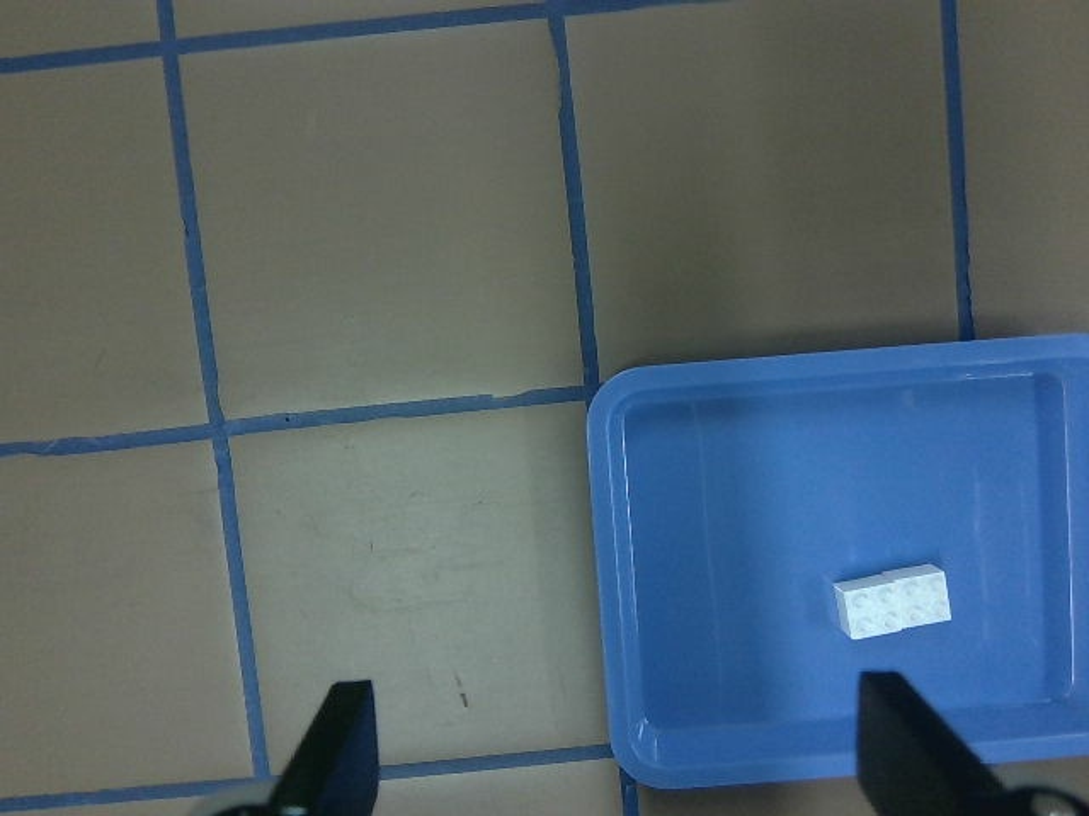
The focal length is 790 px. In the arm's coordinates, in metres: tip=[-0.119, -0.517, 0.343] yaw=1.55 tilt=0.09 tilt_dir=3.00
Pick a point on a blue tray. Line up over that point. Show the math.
Blue tray: pixel (754, 483)
Going straight down, the gripper lands at: (567, 485)
Offset right in the picture ≈ 0.120 m
Offset up in the picture ≈ -0.002 m
Picture right, in the arm's axes = (cos(yaw), sin(yaw)) = (cos(1.55), sin(1.55)) = (0.021, 1.000)
Picture up, in the arm's axes = (-sin(yaw), cos(yaw)) = (-1.000, 0.021)
Move = offset right × picture right + offset up × picture up = 0.120 × (0.021, 1.000) + (-0.002) × (-1.000, 0.021) = (0.005, 0.120) m
New position = tip + move = (-0.119, -0.517) + (0.005, 0.120) = (-0.114, -0.397) m
Length of the move = √(0.005² + 0.120²) = 0.120 m
Already lined up (within 0.02 m)? 0.120 ≥ 0.02, so no
